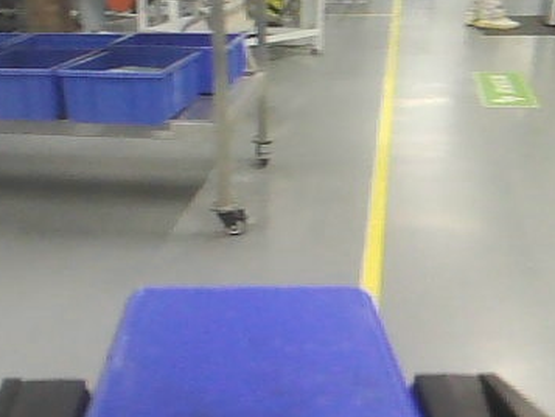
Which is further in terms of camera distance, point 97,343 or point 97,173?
point 97,173

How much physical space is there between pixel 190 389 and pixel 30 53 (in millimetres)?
2859

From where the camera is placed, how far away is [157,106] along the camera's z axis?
7.560ft

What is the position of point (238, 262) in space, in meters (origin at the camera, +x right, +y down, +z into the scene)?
(-0.115, 0.159, 2.278)

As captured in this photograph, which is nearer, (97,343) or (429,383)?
(429,383)

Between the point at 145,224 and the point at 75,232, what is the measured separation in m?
0.230

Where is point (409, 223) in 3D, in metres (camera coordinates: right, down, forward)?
(0.424, 0.048, 2.496)

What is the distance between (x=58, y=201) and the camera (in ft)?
9.144

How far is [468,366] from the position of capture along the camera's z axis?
1779 millimetres

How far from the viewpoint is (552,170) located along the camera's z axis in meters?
2.866

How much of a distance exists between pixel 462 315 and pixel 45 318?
1084 millimetres

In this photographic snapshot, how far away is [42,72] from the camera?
2.317m

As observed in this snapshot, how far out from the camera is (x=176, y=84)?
7.926 feet

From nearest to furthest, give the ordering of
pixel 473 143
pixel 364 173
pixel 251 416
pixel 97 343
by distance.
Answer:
pixel 251 416
pixel 97 343
pixel 364 173
pixel 473 143

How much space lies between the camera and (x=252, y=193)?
276.4 centimetres

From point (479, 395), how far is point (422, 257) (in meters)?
2.204

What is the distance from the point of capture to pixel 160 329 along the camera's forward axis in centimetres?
11.4

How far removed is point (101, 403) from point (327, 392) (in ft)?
0.093

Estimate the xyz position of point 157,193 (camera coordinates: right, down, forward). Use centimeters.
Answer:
(-44.0, -5.5, 281.6)

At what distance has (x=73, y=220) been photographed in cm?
261.9

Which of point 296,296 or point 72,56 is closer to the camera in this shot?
point 296,296

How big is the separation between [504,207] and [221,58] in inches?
41.58

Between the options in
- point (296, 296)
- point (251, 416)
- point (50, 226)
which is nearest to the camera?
point (251, 416)
